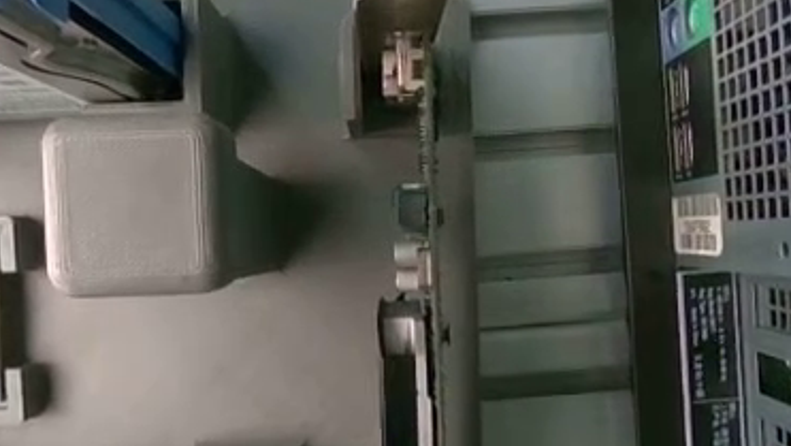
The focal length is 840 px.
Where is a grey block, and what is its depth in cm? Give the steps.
Location: (156, 210)
Edges: (153, 113), (163, 294)
Apparent span = sqrt((163 - 153)**2 + (294 - 113)**2) = 181 px
True span ~ 2.9 cm
Depth = focal length * true span / apparent span = 840 * 2.9 / 181 = 13.5 cm
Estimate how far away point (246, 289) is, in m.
0.273
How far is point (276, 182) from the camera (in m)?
0.272
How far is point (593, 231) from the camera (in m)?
0.278
